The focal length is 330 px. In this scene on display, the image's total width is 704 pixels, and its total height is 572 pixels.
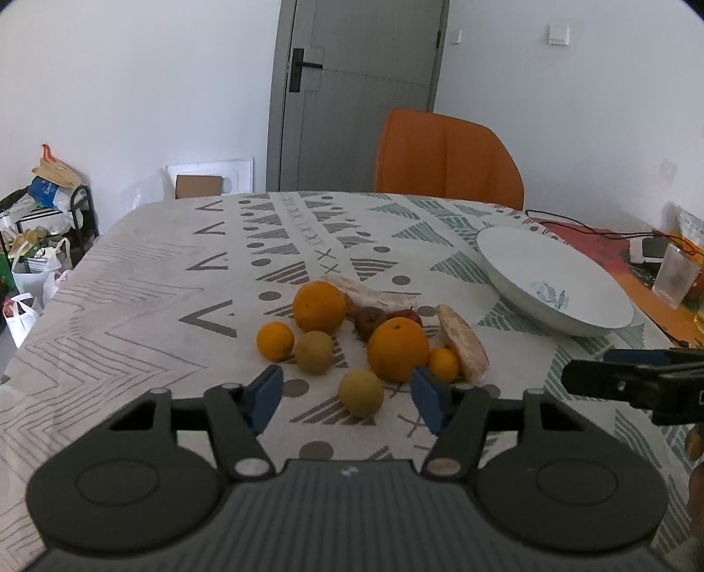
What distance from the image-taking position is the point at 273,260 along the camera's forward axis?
0.30m

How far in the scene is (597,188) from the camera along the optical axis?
0.78 metres

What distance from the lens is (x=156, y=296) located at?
24.3 centimetres

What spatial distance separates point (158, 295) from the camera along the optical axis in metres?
0.24

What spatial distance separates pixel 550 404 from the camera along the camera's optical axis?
0.08 metres

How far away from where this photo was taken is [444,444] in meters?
0.07

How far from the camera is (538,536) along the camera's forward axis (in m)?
0.04

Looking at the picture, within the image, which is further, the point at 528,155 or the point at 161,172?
the point at 161,172

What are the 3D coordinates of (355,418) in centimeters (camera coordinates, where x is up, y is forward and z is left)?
(-7.2, 18.1, -0.4)

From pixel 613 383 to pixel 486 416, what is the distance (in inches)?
3.85

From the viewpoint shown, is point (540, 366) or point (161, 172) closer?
point (540, 366)

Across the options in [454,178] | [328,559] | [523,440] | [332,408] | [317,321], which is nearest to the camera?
[328,559]

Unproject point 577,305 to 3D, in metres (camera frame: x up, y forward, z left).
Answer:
(-0.013, 0.310, -0.262)

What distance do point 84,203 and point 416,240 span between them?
5.658 ft

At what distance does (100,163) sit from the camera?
1224mm

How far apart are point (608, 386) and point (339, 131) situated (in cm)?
168.4

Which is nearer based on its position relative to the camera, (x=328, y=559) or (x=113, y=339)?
(x=328, y=559)

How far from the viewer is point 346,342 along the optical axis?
0.23 m

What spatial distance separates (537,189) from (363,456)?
121.3 cm

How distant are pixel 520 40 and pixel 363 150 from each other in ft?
3.30

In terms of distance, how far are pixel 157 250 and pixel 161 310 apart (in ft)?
0.39

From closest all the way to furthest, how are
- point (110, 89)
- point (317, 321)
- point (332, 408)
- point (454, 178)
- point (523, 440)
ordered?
point (523, 440)
point (332, 408)
point (317, 321)
point (454, 178)
point (110, 89)

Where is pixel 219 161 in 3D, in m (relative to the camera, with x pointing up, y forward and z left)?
(0.659, 1.455, 0.646)
